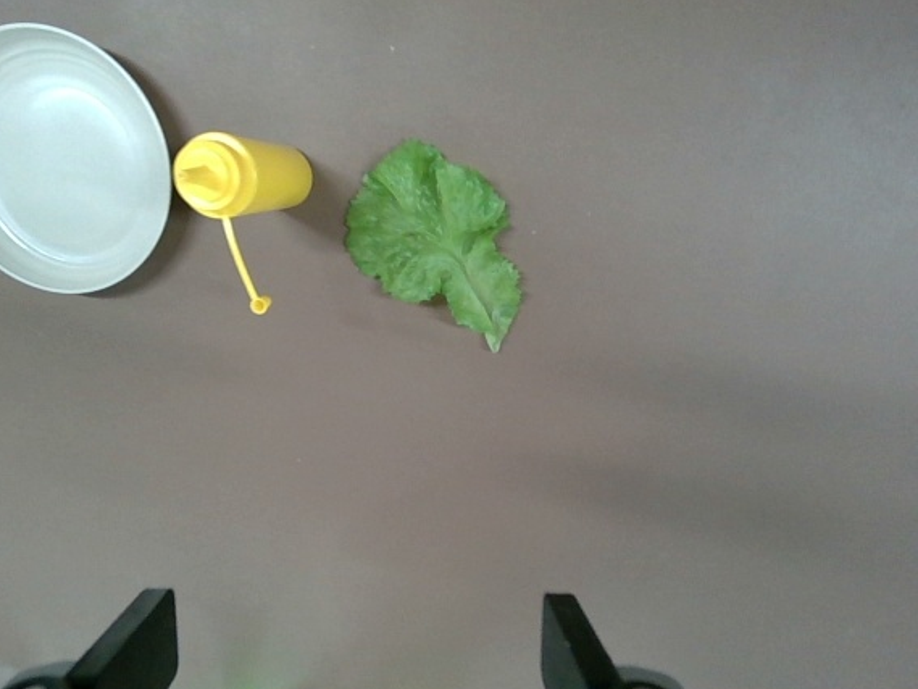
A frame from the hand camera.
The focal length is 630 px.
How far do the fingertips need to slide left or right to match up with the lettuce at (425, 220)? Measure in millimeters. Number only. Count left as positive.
-29

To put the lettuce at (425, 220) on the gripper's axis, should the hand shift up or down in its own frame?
up

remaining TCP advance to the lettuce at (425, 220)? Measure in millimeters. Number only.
329

